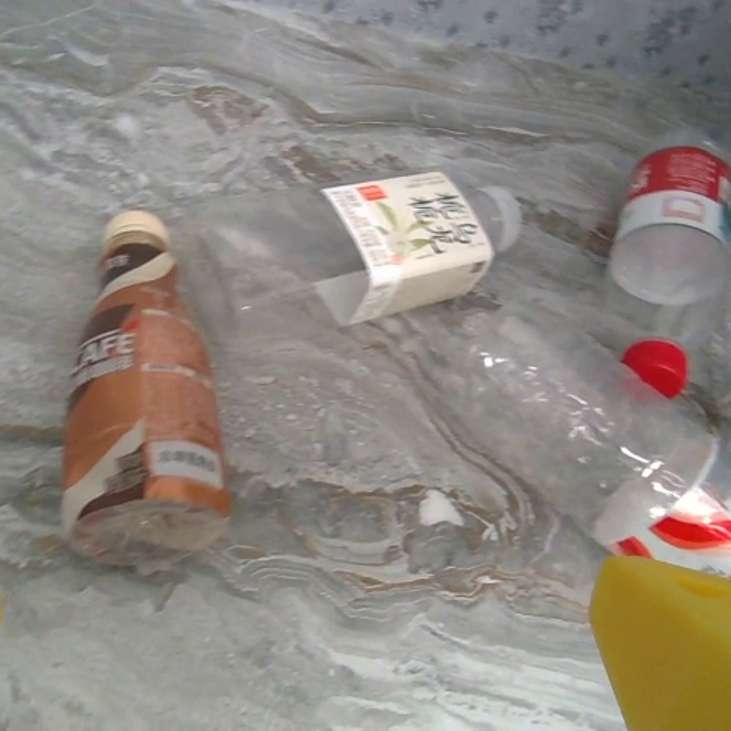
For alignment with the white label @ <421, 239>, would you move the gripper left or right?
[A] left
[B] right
[B] right
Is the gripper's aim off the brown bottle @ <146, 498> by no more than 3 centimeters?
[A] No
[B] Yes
[A] No
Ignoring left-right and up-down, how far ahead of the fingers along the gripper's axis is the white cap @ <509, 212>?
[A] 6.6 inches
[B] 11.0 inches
[B] 11.0 inches
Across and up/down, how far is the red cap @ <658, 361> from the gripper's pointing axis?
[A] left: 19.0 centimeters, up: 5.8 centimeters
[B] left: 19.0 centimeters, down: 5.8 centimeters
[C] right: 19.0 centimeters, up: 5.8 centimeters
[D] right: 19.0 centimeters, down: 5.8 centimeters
[D] right: 19.0 centimeters, down: 5.8 centimeters
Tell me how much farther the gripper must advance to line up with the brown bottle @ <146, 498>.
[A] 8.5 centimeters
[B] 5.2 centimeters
[A] 8.5 centimeters
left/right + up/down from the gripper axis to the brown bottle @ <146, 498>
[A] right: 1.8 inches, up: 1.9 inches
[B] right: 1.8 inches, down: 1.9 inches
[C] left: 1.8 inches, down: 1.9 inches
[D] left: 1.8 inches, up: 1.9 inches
[C] left: 1.8 inches, down: 1.9 inches
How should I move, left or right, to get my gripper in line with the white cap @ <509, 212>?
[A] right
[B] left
[A] right
